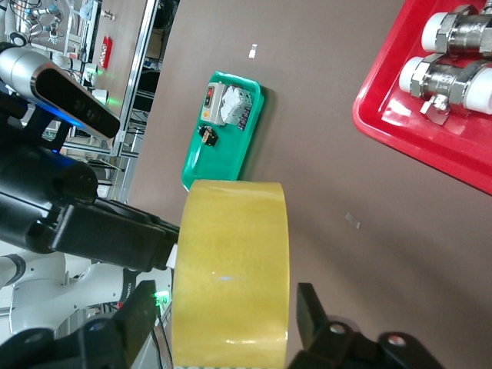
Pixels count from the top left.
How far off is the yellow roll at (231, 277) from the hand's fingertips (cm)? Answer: 3.3 centimetres.
